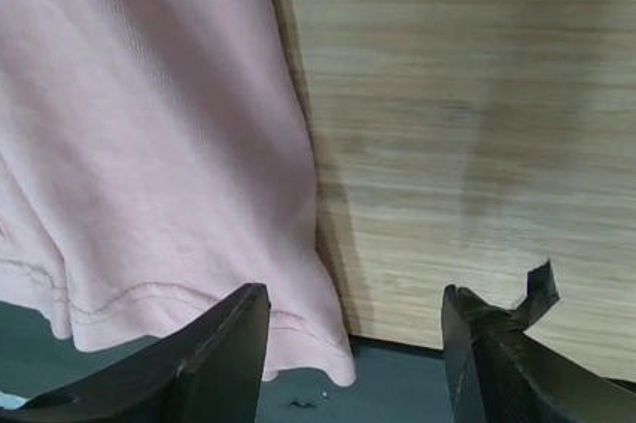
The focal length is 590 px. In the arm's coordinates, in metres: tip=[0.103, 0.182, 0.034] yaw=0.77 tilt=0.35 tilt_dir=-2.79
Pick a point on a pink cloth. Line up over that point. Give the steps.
Pink cloth: at (99, 157)
Spot straight below the gripper: (383, 232)
Offset right in the image ≈ -0.086 m
Offset up in the image ≈ 0.014 m
Image right, in the arm's axes = (cos(yaw), sin(yaw)) = (cos(0.77), sin(0.77)) = (0.718, 0.696)
Image up, in the arm's axes = (-sin(yaw), cos(yaw)) = (-0.696, 0.718)
Move = offset right × image right + offset up × image up = -0.086 × (0.718, 0.696) + 0.014 × (-0.696, 0.718) = (-0.071, -0.050) m
New position = tip + move = (0.103, 0.182) + (-0.071, -0.050) = (0.032, 0.132) m
Distance to move = √((-0.071)² + (-0.050)²) = 0.087 m
Lined up before moving (within 0.02 m)? 0.087 ≥ 0.02, so no
